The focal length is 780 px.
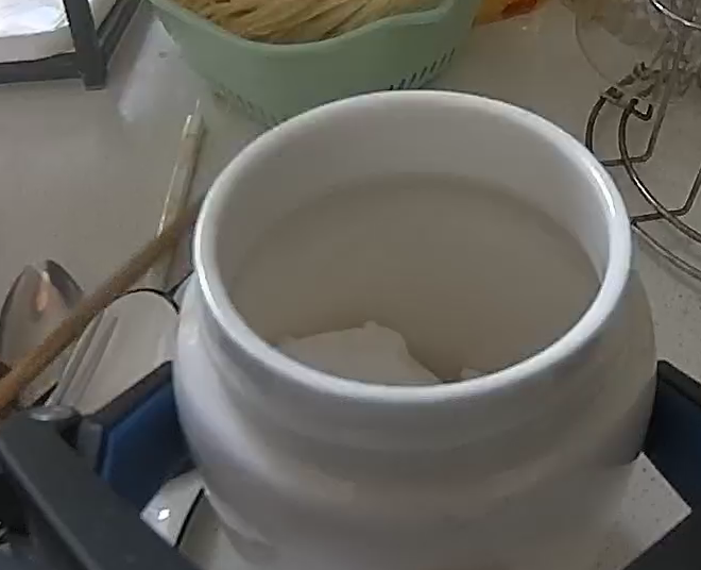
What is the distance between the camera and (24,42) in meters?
0.373

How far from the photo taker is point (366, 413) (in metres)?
0.088

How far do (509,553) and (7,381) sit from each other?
187 millimetres

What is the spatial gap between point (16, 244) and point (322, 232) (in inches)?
8.39

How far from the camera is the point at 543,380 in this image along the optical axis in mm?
89

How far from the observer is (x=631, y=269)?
0.099 metres

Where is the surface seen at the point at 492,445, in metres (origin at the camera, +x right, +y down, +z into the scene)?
(0.016, 0.019, 0.091)

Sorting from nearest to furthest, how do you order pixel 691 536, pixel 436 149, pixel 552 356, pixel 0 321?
pixel 691 536
pixel 552 356
pixel 436 149
pixel 0 321

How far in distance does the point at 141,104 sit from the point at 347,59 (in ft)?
0.417

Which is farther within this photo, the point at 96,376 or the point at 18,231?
the point at 18,231

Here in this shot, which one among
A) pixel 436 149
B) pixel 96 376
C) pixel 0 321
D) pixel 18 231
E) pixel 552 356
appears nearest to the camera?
pixel 552 356

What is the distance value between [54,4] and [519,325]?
375 mm

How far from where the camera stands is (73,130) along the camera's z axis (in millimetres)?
350

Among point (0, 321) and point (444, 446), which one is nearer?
point (444, 446)

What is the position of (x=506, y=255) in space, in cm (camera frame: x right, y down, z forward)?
(2.7, -0.5, 13.2)

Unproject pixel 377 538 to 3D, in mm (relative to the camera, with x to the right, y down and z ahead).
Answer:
(3, 33, 97)

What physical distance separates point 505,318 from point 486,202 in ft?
0.078

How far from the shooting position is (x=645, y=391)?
10.5cm

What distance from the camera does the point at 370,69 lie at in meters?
0.297

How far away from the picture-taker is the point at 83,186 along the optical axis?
0.321m

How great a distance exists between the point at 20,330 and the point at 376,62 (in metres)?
0.166

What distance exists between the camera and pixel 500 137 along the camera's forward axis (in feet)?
0.395

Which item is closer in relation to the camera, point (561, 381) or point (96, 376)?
point (561, 381)
